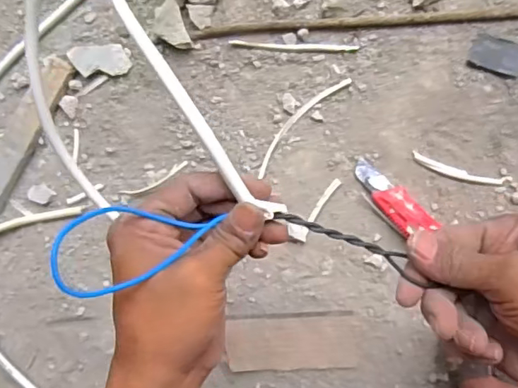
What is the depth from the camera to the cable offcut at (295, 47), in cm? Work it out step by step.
Edges: (230, 44), (359, 50)
Physical size parallel to the image plane ≈ 12.9 cm
Apparent size = √((359 − 230)² + (50 − 44)²) = 129 px
Focal length ≈ 530 px
Depth = focal length × physical size ÷ apparent size = 530 × 12.9 ÷ 129 = 53.0 cm
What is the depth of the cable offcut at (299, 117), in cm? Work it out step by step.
Edges: (348, 77), (257, 174)
Physical size parallel to the image plane ≈ 13.4 cm
Apparent size = √((348 − 257)² + (174 − 77)²) = 133 px
Depth = focal length × physical size ÷ apparent size = 530 × 13.4 ÷ 133 = 53.4 cm
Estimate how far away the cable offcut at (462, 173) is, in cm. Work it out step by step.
Edges: (411, 156), (506, 184)
Physical size parallel to the image plane ≈ 9.9 cm
Apparent size = √((506 − 411)² + (184 − 156)²) = 99 px
Depth = focal length × physical size ÷ apparent size = 530 × 9.9 ÷ 99 = 53.0 cm
